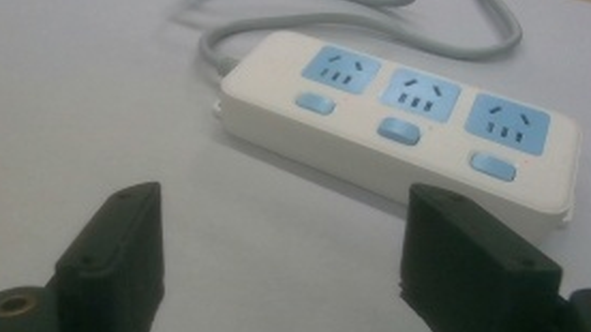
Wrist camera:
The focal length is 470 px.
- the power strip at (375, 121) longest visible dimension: 16.1 centimetres
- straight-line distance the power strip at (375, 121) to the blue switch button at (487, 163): 5.1 centimetres
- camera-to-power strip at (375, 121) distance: 21.6 centimetres
